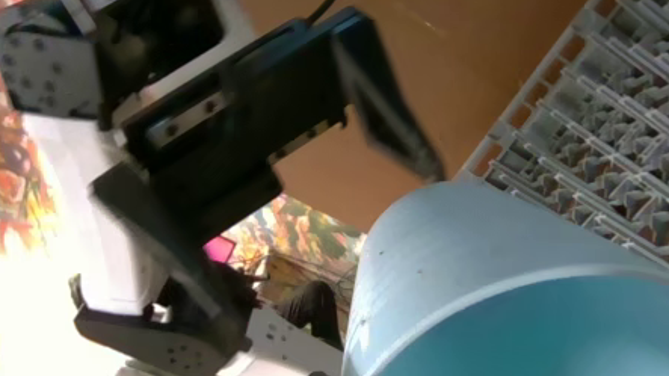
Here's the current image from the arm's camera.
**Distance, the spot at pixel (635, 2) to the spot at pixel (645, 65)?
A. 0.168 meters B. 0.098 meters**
B. 0.098 meters

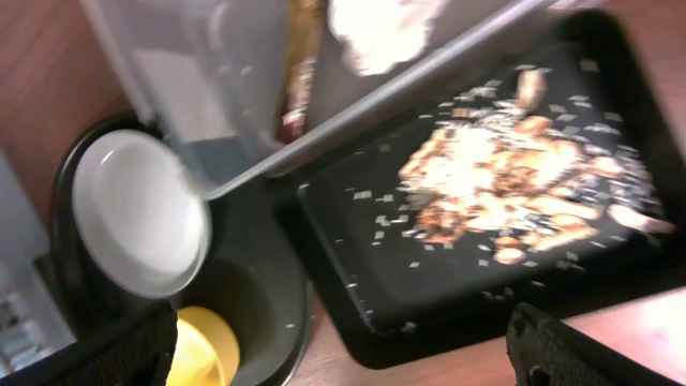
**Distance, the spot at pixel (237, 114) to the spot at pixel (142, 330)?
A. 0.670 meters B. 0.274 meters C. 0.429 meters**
B. 0.274 meters

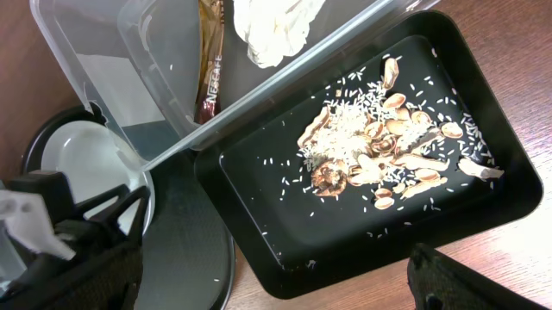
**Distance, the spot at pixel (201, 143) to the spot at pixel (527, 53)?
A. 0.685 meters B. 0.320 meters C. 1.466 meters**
B. 0.320 meters

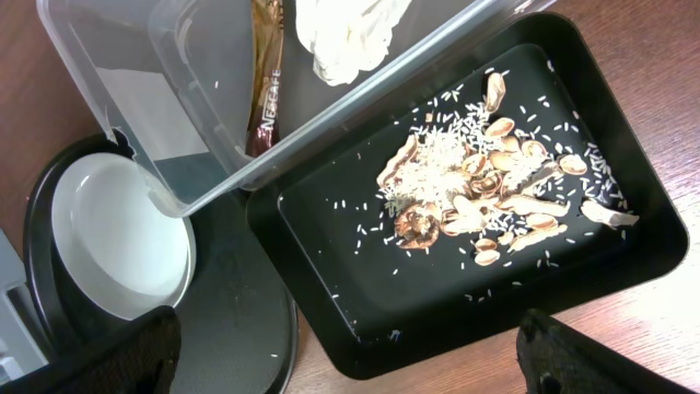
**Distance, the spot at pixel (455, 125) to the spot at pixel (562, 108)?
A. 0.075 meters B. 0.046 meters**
A. 0.075 meters

